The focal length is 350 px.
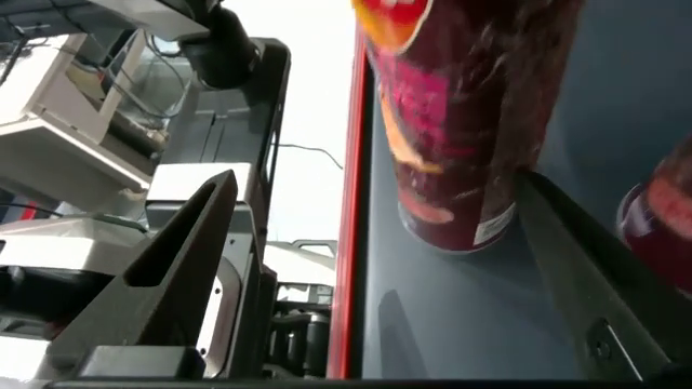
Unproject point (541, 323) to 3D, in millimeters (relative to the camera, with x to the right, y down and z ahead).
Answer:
(102, 67, 181)

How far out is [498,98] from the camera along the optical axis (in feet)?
0.308

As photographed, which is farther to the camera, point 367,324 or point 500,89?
point 367,324

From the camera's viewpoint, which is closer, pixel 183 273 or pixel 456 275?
pixel 183 273

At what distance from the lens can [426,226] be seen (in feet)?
0.562

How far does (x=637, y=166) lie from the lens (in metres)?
0.188

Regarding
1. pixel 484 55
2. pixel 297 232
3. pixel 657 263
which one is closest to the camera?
pixel 484 55

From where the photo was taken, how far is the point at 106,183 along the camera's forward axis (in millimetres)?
1173

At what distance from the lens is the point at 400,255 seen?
0.215 meters

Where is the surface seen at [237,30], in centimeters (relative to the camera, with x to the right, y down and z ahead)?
(-13.3, -20.4, 43.9)

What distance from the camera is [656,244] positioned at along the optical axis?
0.155 m

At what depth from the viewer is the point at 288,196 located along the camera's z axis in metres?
1.379

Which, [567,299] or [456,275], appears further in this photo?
[456,275]

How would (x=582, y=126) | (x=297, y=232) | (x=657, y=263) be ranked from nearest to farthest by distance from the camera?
1. (x=657, y=263)
2. (x=582, y=126)
3. (x=297, y=232)

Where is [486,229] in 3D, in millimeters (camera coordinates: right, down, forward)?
(65, 16, 162)

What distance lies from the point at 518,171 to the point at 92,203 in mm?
1467

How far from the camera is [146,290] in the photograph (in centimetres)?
7.8

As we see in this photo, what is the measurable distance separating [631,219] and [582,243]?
115mm

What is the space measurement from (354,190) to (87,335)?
0.611ft

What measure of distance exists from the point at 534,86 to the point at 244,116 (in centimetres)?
41.9

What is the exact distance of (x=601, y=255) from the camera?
85mm

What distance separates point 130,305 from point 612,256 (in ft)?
0.361

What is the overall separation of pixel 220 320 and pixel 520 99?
13.87 inches
